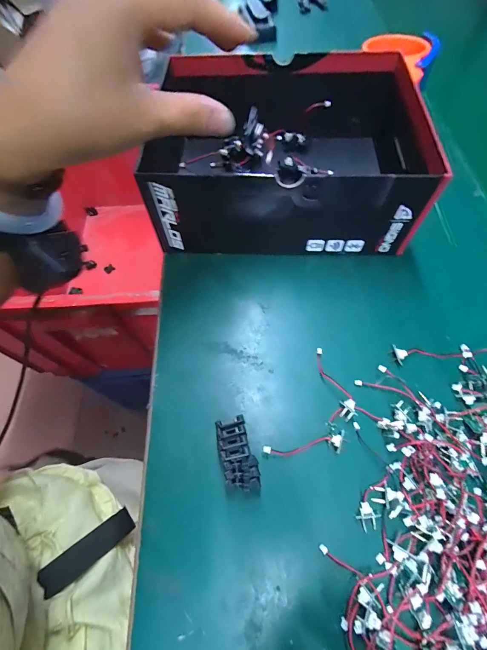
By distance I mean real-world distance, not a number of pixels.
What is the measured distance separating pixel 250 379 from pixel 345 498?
10.6 centimetres

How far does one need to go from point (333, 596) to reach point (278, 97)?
17.39 inches

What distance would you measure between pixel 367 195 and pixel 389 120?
197mm

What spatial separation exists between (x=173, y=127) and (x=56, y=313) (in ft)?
1.122

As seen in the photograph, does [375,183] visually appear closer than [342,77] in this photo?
Yes

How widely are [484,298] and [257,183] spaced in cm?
22.9

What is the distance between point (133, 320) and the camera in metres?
0.452

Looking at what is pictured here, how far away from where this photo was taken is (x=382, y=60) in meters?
0.317

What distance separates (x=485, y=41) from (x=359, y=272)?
6.526 ft

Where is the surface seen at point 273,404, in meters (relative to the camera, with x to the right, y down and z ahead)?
(0.023, 0.062, 0.243)

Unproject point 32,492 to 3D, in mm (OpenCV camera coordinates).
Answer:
(-221, 175, 324)

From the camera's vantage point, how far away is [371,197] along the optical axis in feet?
0.812

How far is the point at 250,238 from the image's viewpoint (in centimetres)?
29.6

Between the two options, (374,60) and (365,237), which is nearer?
(365,237)

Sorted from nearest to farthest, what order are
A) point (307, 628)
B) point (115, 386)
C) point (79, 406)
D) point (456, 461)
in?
point (307, 628) < point (456, 461) < point (115, 386) < point (79, 406)

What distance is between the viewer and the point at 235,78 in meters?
0.331

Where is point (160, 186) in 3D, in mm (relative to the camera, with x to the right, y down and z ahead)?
(-65, -109, 244)

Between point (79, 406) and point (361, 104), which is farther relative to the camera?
point (79, 406)

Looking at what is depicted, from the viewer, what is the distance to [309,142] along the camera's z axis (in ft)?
1.279

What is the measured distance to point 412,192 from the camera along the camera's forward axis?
0.240 m

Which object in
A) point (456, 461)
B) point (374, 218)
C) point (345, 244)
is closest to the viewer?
point (456, 461)

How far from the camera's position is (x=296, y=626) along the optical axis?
0.182 metres

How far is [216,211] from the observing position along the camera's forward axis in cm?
26.7
